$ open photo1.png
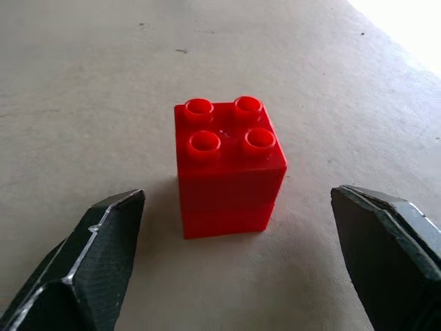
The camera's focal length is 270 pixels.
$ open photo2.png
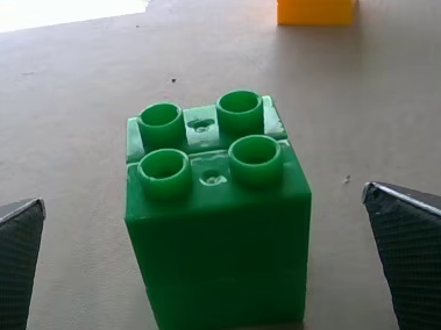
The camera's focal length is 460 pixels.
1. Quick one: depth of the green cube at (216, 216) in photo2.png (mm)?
87 mm
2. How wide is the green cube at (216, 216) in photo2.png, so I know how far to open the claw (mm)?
36 mm
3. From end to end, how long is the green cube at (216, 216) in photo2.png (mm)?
53 mm
